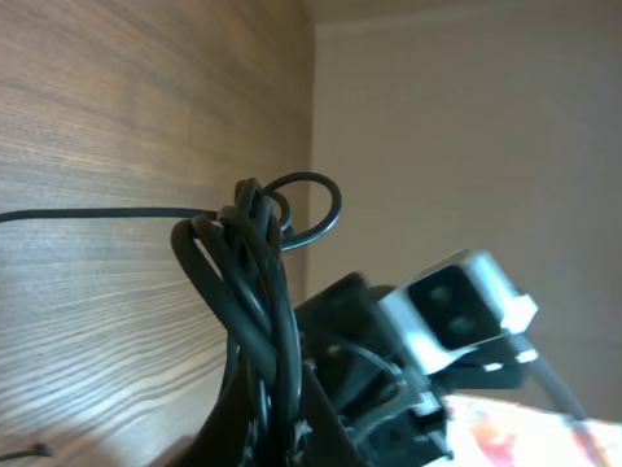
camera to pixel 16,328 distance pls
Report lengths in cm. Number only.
30.3
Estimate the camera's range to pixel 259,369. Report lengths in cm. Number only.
7.8
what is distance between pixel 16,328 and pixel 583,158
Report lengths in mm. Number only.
905
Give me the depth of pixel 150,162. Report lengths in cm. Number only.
44.0
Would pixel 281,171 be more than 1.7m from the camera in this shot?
no
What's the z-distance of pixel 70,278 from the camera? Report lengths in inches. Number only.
13.7
